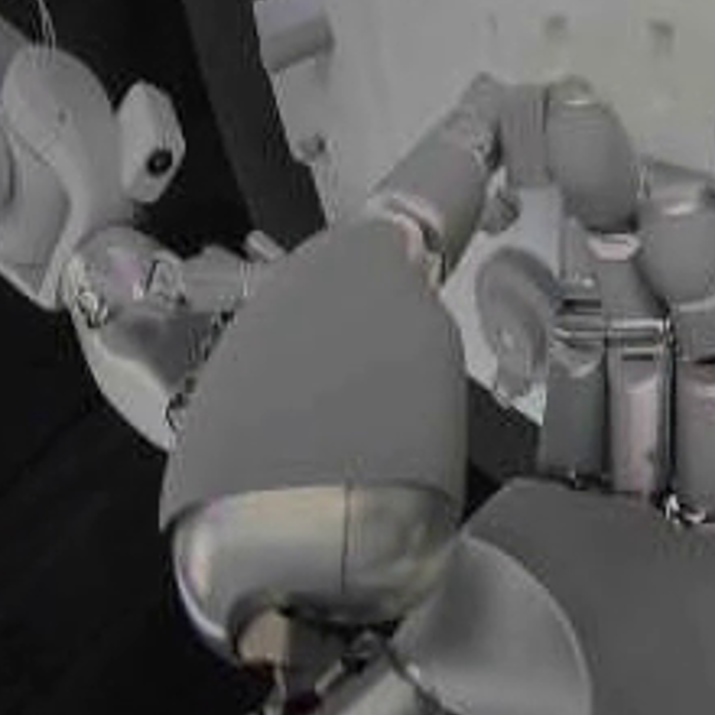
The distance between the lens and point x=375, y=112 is 0.224 metres.
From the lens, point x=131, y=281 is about 0.222 metres away.
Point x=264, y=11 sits 0.288 metres from the camera.
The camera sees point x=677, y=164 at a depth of 0.099 metres.
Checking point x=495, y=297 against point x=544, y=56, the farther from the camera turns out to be point x=495, y=297.
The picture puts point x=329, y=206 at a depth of 0.346 metres.
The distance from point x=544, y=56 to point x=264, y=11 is 0.243 metres.
